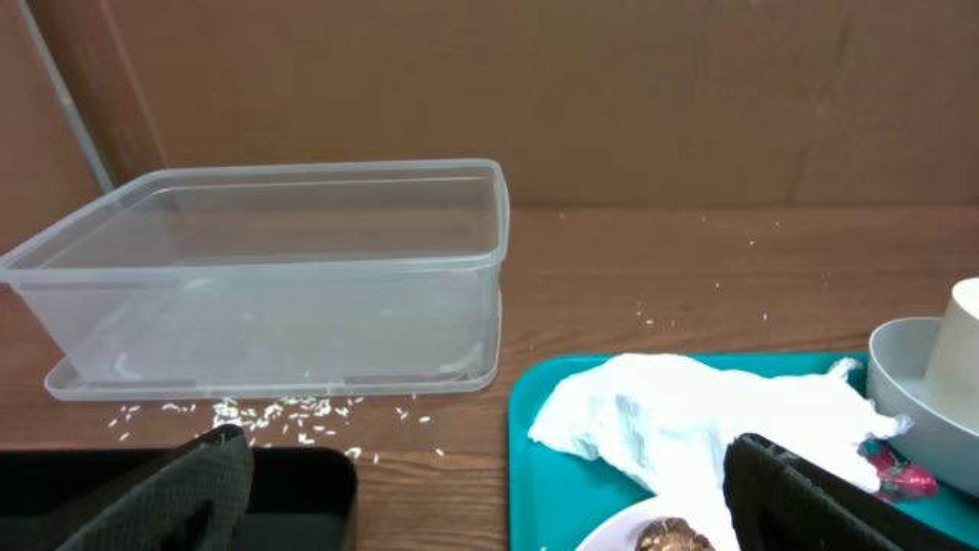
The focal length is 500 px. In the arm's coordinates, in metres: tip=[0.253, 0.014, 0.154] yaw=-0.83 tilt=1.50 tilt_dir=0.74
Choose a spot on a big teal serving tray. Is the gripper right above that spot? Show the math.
Big teal serving tray: pixel (569, 490)
Going straight down, the gripper lands: below the picture
Gap right in the picture ≈ 0.041 m
Gap up in the picture ≈ 0.109 m
Picture right, in the arm's axes = (cos(yaw), sin(yaw)) = (cos(-0.83), sin(-0.83)) = (0.675, -0.738)
Picture up, in the arm's axes = (-sin(yaw), cos(yaw)) = (0.738, 0.675)
Move = gap right × picture right + gap up × picture up = 0.041 × (0.675, -0.738) + 0.109 × (0.738, 0.675) = (0.108, 0.043) m
New position = tip + move = (0.253, 0.014) + (0.108, 0.043) = (0.361, 0.057) m
Distance to move = √(0.108² + 0.043²) = 0.116 m
Lined up (within 0.02 m)? 0.116 ≥ 0.02, so no
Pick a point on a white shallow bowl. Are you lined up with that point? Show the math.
White shallow bowl: pixel (939, 444)
Going straight down, the gripper lands: below the picture
Gap right in the picture ≈ 0.229 m
Gap up in the picture ≈ 0.109 m
Picture right, in the arm's axes = (cos(yaw), sin(yaw)) = (cos(-0.83), sin(-0.83)) = (0.675, -0.738)
Picture up, in the arm's axes = (-sin(yaw), cos(yaw)) = (0.738, 0.675)
Move = gap right × picture right + gap up × picture up = 0.229 × (0.675, -0.738) + 0.109 × (0.738, 0.675) = (0.235, -0.095) m
New position = tip + move = (0.253, 0.014) + (0.235, -0.095) = (0.488, -0.081) m
Distance to move = √(0.235² + (-0.095)²) = 0.253 m
Lined up (within 0.02 m)? 0.253 ≥ 0.02, so no
